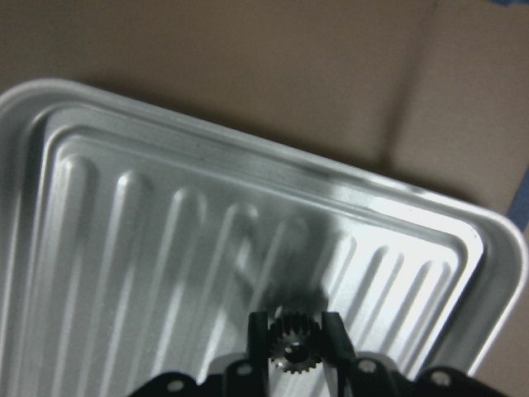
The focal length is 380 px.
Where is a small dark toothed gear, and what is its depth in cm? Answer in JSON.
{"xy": [294, 334], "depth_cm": 13.5}
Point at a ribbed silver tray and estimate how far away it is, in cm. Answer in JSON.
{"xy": [154, 223], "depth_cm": 14.2}
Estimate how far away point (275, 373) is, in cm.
11.2
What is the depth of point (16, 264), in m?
0.146
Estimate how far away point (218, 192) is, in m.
0.139
